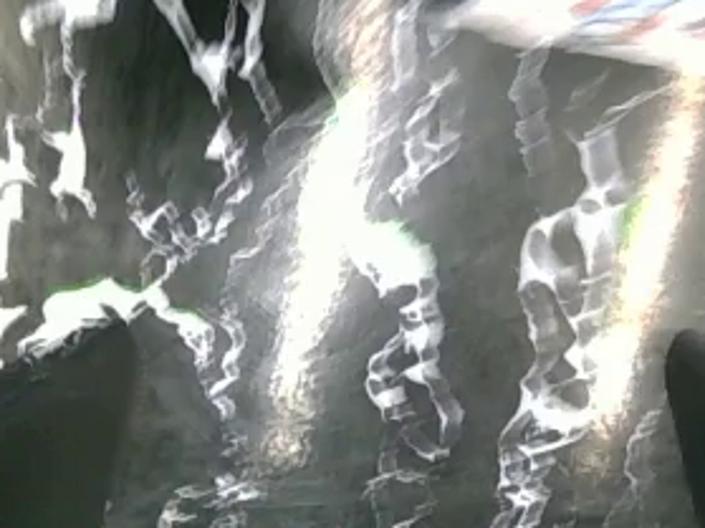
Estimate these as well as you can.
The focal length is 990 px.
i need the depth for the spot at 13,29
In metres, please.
0.237
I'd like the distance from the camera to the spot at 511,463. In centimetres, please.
30.8
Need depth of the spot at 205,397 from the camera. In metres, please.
0.280
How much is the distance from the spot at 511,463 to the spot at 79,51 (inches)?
6.9
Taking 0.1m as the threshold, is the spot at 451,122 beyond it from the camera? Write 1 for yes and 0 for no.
1
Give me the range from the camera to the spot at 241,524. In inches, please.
11.6
